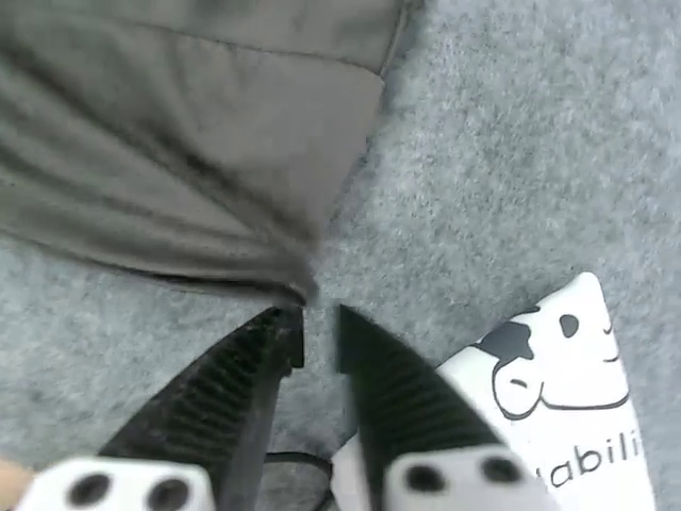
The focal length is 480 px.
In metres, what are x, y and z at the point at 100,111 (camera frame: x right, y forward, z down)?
(-0.071, 0.147, -0.042)

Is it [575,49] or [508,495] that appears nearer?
[508,495]

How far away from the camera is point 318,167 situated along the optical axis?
176 millimetres

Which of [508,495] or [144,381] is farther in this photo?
[144,381]

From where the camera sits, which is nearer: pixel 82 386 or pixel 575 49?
pixel 82 386

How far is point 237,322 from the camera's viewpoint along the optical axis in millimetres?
176

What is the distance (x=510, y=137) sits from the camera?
198 mm

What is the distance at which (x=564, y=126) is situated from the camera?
8.06 inches

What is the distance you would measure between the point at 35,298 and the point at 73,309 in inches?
0.46

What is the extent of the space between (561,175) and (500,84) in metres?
0.050

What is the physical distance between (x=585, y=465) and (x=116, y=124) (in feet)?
0.808

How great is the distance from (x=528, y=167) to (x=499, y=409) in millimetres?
99

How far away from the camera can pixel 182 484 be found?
0.240ft

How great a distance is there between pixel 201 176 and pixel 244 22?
2.06 inches

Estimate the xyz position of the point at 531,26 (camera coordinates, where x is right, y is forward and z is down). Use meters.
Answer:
(0.078, 0.191, -0.088)

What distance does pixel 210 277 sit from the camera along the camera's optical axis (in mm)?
165

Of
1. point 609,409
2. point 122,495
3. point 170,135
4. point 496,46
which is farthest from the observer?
point 609,409

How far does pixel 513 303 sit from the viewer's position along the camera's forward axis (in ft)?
0.709

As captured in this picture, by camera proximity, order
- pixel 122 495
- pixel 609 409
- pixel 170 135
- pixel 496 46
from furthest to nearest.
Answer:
pixel 609 409, pixel 496 46, pixel 170 135, pixel 122 495

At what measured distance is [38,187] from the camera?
151 millimetres

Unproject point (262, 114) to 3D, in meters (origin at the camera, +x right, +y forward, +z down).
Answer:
(-0.025, 0.167, -0.046)

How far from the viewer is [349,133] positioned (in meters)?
0.177

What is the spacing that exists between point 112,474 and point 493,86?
181mm
